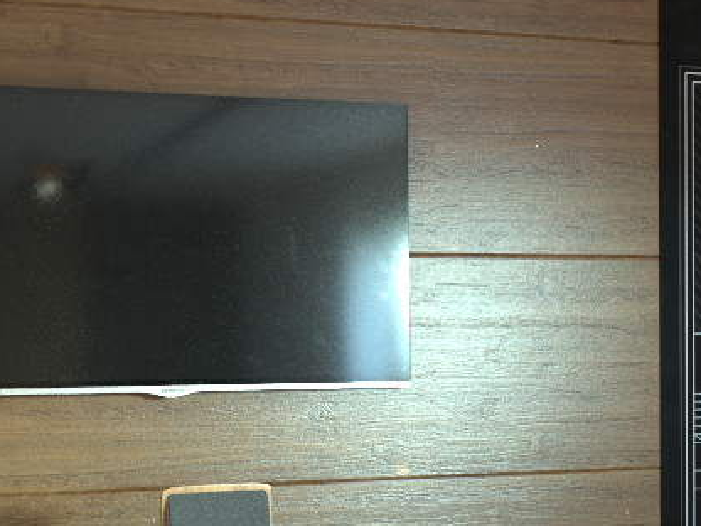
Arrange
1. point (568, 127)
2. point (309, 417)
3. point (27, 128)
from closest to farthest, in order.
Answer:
point (27, 128), point (309, 417), point (568, 127)

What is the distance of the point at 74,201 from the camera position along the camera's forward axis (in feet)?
18.8

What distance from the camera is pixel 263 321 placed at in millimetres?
5965

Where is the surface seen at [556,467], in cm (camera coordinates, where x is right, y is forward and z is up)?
(90, 646, -89)

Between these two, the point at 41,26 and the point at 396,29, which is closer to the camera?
the point at 41,26

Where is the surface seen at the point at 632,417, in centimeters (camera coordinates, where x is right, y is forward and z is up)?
(125, 660, -68)

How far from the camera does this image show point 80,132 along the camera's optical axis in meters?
5.76

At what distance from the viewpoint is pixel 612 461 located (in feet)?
21.5

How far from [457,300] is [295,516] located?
3.76 ft

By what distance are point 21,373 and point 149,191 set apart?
0.86 meters

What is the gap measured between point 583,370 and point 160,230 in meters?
1.98

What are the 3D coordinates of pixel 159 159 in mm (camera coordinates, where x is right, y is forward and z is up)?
(-743, 5862, 398)

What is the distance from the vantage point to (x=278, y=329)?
19.6 ft

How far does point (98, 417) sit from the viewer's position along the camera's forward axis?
577 centimetres

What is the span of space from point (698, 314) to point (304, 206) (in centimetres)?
200

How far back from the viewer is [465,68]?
6423mm

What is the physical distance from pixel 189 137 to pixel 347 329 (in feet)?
3.26

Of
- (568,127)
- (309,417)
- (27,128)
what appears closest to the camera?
(27,128)

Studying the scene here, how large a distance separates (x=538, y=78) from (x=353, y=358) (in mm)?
1484

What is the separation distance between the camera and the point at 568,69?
6594 mm

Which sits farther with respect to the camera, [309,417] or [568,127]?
[568,127]

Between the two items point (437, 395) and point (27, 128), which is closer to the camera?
point (27, 128)

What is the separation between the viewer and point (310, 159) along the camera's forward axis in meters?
6.08
